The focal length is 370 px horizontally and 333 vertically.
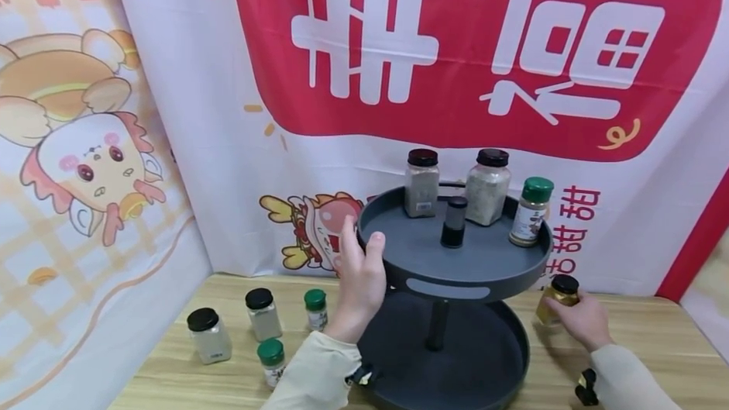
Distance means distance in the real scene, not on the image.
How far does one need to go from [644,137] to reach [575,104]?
0.126m

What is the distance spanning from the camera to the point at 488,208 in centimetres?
52.0

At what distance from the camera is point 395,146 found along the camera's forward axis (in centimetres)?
65.8

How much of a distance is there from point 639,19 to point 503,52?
0.185 metres

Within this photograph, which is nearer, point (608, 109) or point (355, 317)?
point (355, 317)

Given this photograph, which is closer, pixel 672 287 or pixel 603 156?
pixel 603 156

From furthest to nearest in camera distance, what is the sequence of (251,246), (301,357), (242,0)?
(251,246) > (242,0) > (301,357)

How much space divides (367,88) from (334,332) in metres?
0.411

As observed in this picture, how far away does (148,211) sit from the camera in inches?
26.15

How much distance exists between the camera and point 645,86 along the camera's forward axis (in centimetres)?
53.8

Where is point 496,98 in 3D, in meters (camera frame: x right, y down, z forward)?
(0.213, -0.190, 0.591)

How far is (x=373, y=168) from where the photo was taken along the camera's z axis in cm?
68.6

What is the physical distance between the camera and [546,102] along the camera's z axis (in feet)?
1.898

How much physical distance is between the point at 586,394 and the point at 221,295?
678 mm

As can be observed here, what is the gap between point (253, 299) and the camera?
641mm

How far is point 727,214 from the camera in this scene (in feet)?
1.980

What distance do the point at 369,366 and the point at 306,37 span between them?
52.3cm

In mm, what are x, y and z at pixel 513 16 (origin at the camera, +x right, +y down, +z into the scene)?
(211, -295, 525)

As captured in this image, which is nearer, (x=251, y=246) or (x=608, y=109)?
(x=608, y=109)

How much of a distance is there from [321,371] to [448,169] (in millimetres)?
432

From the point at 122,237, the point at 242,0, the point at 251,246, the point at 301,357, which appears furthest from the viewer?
the point at 251,246

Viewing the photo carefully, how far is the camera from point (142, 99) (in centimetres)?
63.8

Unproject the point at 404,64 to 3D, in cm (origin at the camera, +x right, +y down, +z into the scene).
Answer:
(6.2, -23.4, 57.1)
